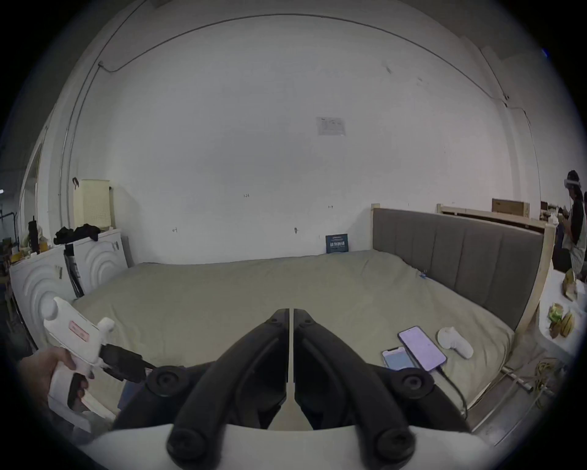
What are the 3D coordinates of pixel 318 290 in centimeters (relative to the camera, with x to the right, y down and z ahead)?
(10.4, 23.6, 71.2)

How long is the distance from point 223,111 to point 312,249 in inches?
51.52

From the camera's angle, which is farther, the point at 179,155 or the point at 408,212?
the point at 179,155

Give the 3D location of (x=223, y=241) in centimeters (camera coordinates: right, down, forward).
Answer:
(-53.0, 4.3, 124.1)

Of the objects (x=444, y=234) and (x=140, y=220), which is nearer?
(x=444, y=234)

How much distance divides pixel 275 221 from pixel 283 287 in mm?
593

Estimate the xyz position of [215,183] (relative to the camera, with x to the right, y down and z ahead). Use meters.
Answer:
(-0.579, -0.387, 1.166)

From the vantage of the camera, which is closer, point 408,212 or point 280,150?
point 408,212

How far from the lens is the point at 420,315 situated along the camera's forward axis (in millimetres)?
428

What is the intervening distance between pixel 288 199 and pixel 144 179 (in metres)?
1.292

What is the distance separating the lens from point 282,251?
1288 mm

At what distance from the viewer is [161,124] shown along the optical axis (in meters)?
1.021

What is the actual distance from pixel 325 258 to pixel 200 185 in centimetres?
104.9

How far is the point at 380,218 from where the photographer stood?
1102mm

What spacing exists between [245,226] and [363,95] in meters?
1.507

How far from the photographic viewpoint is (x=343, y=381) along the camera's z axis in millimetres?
45

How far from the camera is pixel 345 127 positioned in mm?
1160

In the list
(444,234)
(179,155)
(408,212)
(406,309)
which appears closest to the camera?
(406,309)

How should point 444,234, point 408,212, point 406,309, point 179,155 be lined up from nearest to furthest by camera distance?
point 406,309 → point 444,234 → point 408,212 → point 179,155

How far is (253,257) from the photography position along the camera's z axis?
1281mm

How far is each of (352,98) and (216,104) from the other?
112.0cm

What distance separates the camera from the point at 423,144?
121.8 centimetres

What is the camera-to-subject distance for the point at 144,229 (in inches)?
46.00
